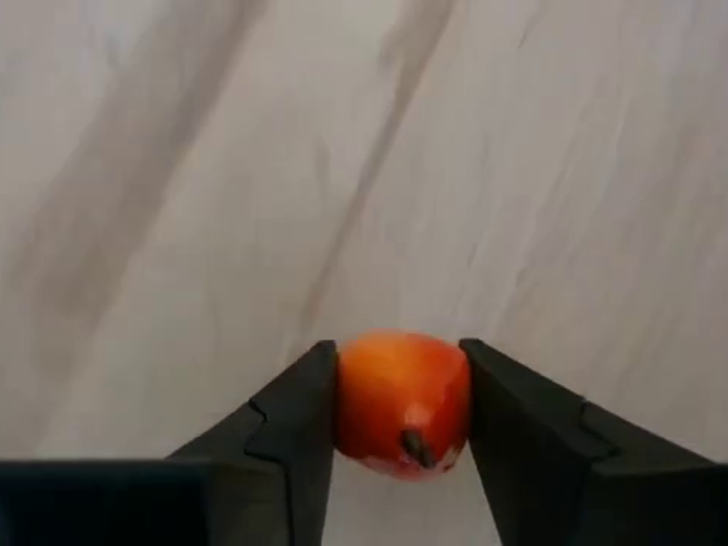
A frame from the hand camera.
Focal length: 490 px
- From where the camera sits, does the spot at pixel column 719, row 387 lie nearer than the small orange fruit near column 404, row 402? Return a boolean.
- false
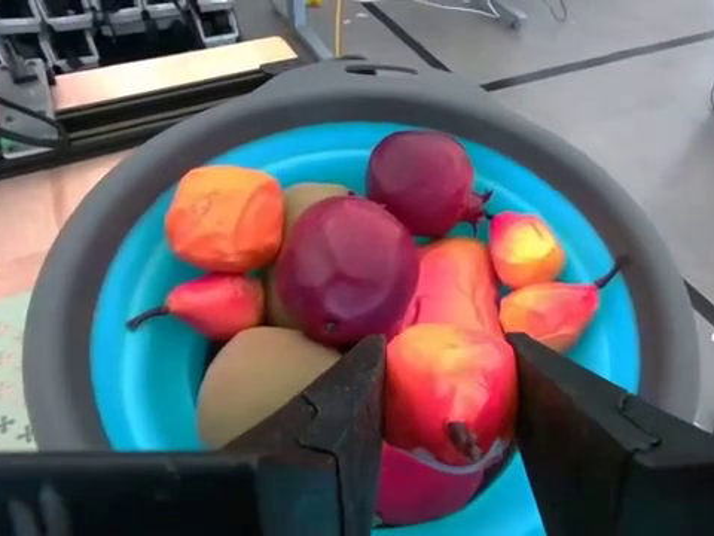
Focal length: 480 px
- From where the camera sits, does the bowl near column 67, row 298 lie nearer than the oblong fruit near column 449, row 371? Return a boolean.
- false
